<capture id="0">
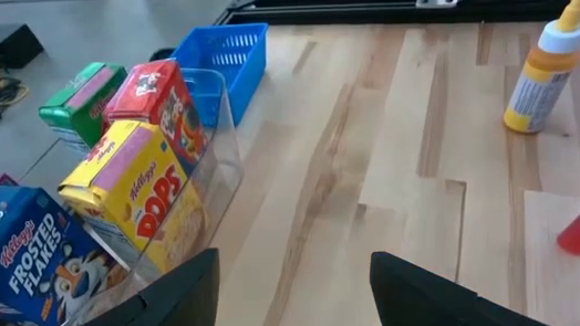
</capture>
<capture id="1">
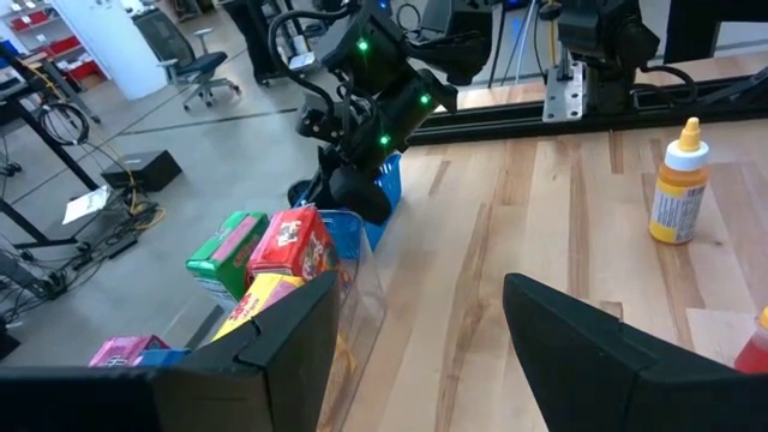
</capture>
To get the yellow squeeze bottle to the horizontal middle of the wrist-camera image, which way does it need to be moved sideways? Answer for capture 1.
left
